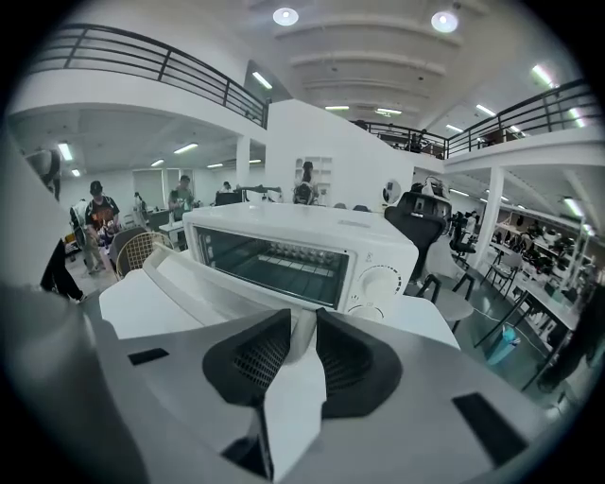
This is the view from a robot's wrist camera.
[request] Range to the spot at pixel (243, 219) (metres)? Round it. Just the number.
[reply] 0.2
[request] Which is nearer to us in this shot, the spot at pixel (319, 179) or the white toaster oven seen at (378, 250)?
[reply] white toaster oven seen at (378, 250)
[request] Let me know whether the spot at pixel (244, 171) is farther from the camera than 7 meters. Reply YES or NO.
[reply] NO.
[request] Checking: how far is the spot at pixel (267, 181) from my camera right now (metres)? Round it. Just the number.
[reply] 3.6
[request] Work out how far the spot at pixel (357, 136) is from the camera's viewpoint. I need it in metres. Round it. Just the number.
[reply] 2.9
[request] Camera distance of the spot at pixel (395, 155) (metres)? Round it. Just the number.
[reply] 2.9
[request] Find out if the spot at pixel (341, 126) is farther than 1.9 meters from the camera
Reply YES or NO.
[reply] YES.
